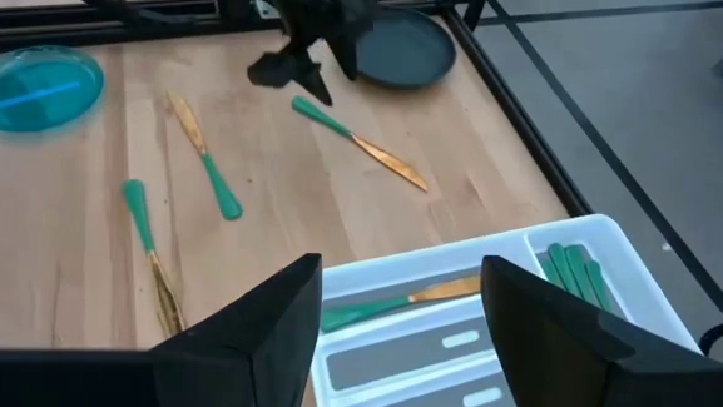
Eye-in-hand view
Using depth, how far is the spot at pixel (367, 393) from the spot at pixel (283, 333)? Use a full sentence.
The spot at pixel (367, 393) and the spot at pixel (283, 333) are 36.5 cm apart.
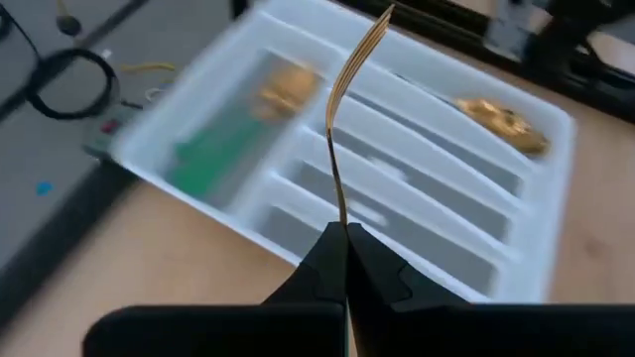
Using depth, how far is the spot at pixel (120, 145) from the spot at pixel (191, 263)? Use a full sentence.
The spot at pixel (120, 145) and the spot at pixel (191, 263) are 12.4 cm apart.
